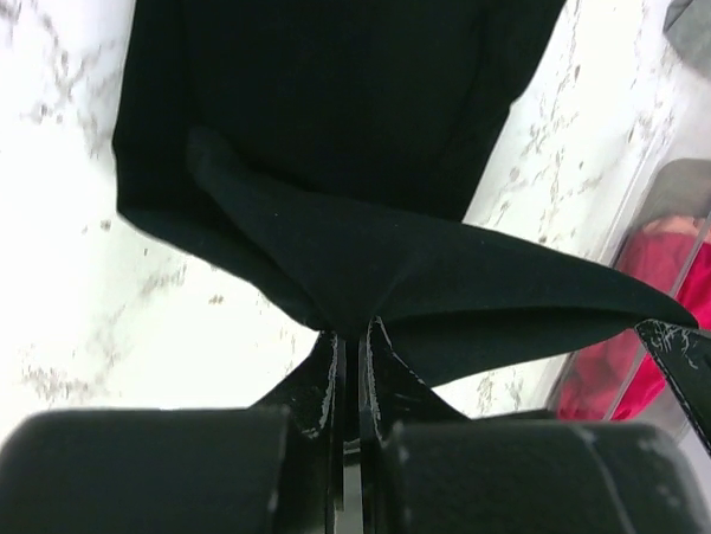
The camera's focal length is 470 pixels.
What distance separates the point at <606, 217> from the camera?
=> About 53.0cm
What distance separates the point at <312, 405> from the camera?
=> About 7.9cm
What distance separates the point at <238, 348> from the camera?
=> About 34.7cm
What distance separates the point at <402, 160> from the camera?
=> About 33.5cm
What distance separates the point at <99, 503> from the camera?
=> About 3.0cm
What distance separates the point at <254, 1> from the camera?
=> About 25.5cm
